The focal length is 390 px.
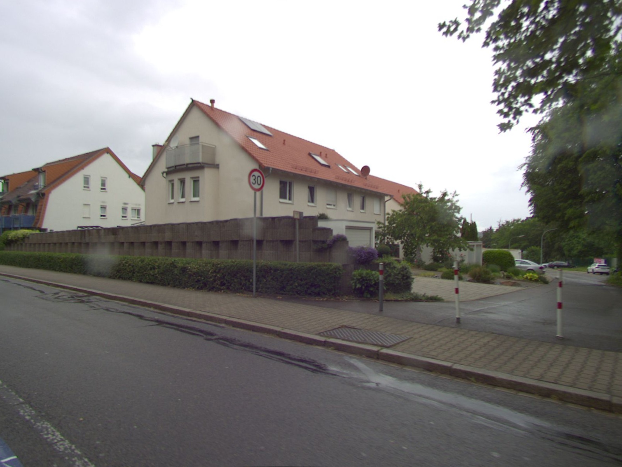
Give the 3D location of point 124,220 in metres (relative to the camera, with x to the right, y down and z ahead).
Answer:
(-20.53, -1.34, 41.35)

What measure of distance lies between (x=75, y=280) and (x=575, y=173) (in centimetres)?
2697

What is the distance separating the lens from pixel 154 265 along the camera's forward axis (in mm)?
12797

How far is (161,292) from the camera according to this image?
11133 millimetres

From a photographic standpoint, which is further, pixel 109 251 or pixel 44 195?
pixel 44 195

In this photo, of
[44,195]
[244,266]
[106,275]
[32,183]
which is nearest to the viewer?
[244,266]

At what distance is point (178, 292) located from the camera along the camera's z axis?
10.8 meters

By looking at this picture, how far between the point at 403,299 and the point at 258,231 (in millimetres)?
4281

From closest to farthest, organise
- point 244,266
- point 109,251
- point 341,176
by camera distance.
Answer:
point 244,266 → point 109,251 → point 341,176

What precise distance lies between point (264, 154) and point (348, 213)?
906 centimetres

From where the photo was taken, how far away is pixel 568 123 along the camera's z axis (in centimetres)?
765

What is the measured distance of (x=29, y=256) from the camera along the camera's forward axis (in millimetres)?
21208

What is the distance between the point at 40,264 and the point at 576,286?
2328cm

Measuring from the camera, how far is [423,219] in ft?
91.4

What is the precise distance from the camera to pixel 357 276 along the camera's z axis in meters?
9.93

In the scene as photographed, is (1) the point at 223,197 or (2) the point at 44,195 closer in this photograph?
(1) the point at 223,197

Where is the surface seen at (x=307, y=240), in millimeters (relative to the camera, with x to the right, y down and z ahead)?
(-109, 187, 10347)

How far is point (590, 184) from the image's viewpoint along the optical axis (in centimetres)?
2328

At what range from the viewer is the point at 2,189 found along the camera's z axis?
42.5 metres

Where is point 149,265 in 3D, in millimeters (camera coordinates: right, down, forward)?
(-5501, 1055, 12853)

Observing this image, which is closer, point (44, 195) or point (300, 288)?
point (300, 288)

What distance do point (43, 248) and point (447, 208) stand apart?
26.1 m

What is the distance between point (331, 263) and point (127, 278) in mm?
8243
